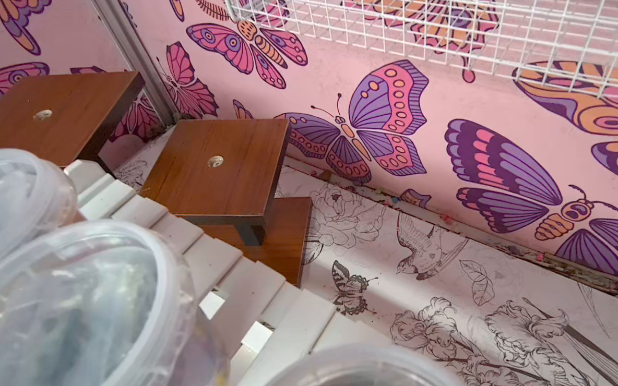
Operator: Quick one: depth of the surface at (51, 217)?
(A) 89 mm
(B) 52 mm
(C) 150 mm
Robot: (C) 150 mm
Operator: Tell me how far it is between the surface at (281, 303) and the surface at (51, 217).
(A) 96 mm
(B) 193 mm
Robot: (A) 96 mm
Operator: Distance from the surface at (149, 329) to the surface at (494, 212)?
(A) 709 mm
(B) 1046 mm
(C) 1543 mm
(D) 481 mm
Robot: (D) 481 mm
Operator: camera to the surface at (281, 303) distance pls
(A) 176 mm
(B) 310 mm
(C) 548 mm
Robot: (A) 176 mm
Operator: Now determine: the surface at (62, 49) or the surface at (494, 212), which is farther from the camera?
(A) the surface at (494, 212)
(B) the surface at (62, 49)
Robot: (B) the surface at (62, 49)
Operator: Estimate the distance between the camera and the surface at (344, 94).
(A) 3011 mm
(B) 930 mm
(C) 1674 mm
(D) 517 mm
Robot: (D) 517 mm
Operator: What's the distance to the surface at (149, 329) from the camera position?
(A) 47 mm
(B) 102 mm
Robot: (B) 102 mm
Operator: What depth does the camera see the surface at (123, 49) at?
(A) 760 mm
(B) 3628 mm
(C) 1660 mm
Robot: (A) 760 mm
